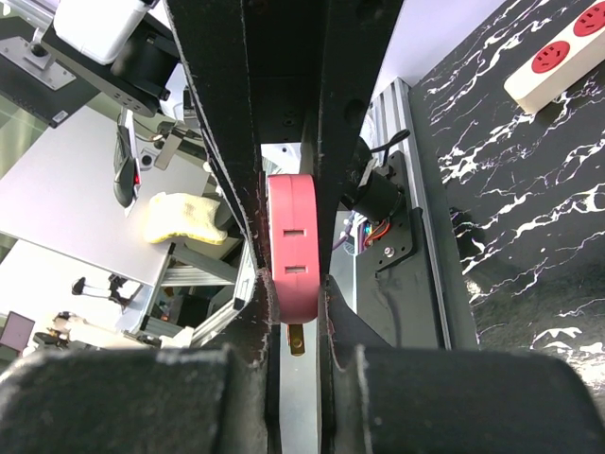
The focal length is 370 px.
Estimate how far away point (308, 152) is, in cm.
15.0
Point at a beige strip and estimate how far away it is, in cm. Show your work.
Pixel: (558, 52)
Edges: (549, 40), (579, 78)
Apparent size = sqrt((579 - 549)**2 + (78 - 40)**2) = 48 px
Actual size ~ 5.2 cm
Depth = focal length * actual size / apparent size = 370 * 5.2 / 48 = 40.1 cm
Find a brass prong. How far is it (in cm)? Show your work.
Pixel: (295, 339)
Edges: (294, 325), (297, 356)
Apparent size = sqrt((297 - 294)**2 + (356 - 325)**2) = 31 px
Actual size ~ 1.2 cm
Depth = focal length * actual size / apparent size = 370 * 1.2 / 31 = 14.3 cm
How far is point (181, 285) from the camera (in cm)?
260.7
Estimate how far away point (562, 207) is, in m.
0.33
